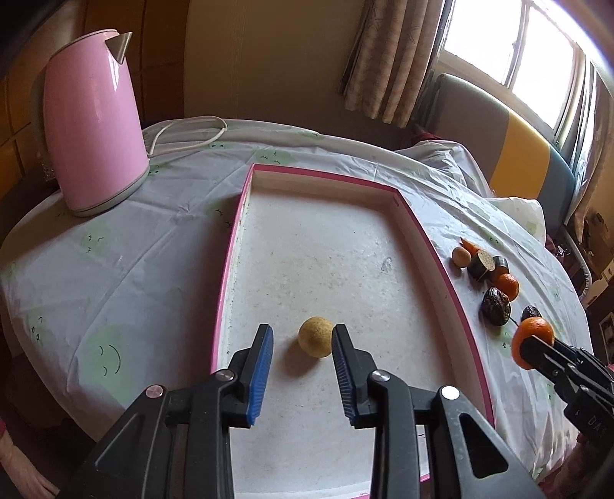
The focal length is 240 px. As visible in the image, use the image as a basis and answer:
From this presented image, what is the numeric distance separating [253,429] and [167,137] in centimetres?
49.1

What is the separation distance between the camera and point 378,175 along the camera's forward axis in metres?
0.35

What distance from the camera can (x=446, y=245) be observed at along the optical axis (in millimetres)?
277

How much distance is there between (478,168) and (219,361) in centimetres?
96.3

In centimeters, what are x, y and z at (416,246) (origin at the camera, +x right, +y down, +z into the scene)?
(12.6, -2.4, 23.8)

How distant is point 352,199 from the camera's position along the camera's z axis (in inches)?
11.23

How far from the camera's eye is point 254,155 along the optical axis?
1.079 feet

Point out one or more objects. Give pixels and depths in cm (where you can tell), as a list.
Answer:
- orange [535,327]
- pink-rimmed white tray [345,250]: 22.7 cm
- pink kettle [92,123]
- tan round fruit [316,342]: 13.9 cm

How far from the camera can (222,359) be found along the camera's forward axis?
5.36 inches

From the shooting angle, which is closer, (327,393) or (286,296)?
(327,393)

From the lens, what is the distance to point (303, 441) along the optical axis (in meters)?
0.12

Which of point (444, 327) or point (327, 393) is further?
point (444, 327)

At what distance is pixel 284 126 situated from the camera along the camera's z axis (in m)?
0.42

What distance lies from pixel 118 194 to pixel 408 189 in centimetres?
43.2

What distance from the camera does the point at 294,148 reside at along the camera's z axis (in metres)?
0.37

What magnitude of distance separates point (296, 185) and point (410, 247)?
0.497 ft

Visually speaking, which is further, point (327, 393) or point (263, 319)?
point (263, 319)

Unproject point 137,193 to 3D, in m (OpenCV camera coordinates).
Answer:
(-0.218, -0.099, 0.246)
